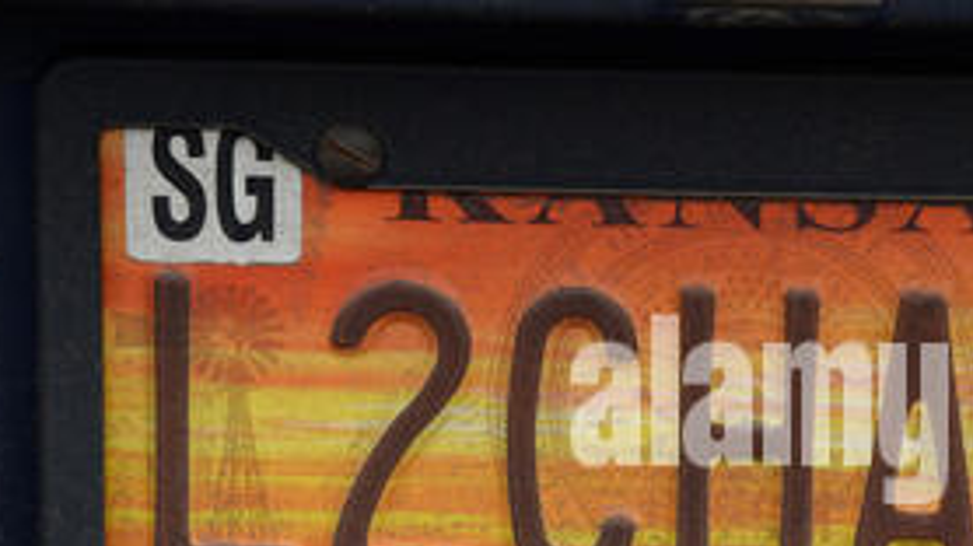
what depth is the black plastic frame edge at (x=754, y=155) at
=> ~52.3cm.
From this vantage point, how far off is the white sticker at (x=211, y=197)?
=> ~52.3cm.
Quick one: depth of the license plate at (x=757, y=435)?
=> ~52.5cm.
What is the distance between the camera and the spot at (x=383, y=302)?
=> ~52.4cm.
